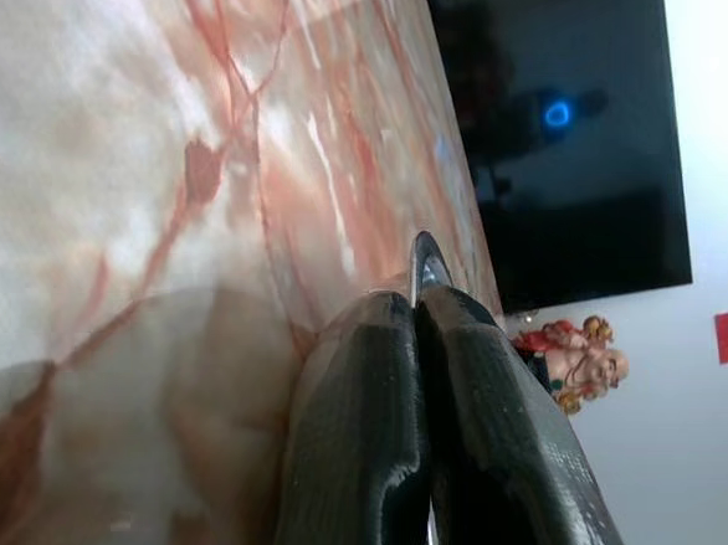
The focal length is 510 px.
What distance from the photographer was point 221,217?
0.142 meters

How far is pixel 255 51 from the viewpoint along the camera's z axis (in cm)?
18.5

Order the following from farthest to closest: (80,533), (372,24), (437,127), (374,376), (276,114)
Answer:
(437,127)
(372,24)
(276,114)
(80,533)
(374,376)

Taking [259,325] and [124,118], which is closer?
[124,118]

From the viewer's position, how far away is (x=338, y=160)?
0.243 meters

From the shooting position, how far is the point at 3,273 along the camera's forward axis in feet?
0.268

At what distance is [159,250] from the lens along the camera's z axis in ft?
0.380

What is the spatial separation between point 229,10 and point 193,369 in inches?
5.00

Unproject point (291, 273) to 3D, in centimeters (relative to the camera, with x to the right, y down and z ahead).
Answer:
(-2.5, 0.0, 17.3)

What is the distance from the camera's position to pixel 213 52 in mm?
158

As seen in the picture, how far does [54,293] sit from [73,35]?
0.186 feet

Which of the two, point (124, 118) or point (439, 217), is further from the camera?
point (439, 217)

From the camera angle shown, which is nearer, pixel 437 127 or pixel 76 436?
pixel 76 436

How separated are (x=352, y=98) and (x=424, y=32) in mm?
433

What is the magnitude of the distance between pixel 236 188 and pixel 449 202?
429 millimetres

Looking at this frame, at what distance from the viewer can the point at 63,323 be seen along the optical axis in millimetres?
90

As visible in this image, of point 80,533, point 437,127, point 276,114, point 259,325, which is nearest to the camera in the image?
point 80,533

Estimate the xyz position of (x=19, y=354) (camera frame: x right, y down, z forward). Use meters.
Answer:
(-0.055, 0.013, 0.081)

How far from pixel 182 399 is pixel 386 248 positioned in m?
0.191

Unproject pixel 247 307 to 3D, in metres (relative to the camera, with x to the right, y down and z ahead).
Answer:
(-0.033, 0.010, 0.143)

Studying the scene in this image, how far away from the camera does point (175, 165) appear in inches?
5.07

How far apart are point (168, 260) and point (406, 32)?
0.498 meters

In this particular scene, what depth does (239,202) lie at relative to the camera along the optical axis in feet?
0.499
